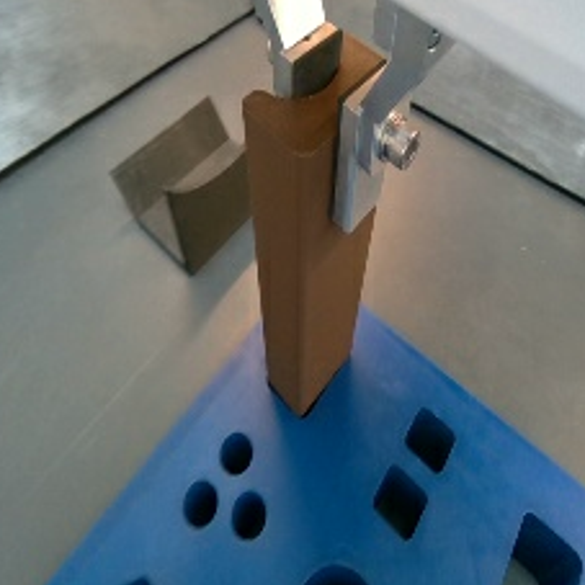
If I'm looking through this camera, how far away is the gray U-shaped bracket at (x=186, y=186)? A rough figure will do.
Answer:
16 inches
